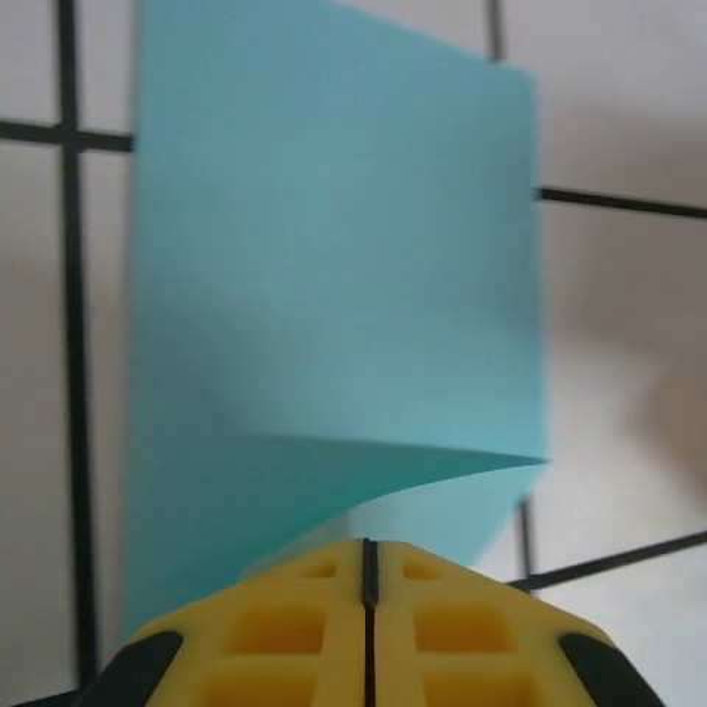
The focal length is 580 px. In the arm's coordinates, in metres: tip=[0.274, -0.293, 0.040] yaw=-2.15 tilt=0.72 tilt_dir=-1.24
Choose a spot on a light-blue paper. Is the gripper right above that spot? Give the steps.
Light-blue paper: pixel (338, 305)
Spot straight below the gripper: (301, 533)
Offset right in the image ≈ 0.008 m
Offset up in the image ≈ 0.047 m
Image right, in the arm's axes = (cos(yaw), sin(yaw)) = (cos(-2.15), sin(-2.15)) = (-0.547, -0.837)
Image up, in the arm's axes = (-sin(yaw), cos(yaw)) = (0.837, -0.547)
Move = offset right * image right + offset up * image up = 0.008 * (-0.547, -0.837) + 0.047 * (0.837, -0.547) = (0.035, -0.032) m
New position = tip + move = (0.274, -0.293) + (0.035, -0.032) = (0.309, -0.325) m
Length of the move = sqrt(0.035^2 + (-0.032)^2) = 0.047 m
Lined up (within 0.02 m)? 0.047 >= 0.02, so no
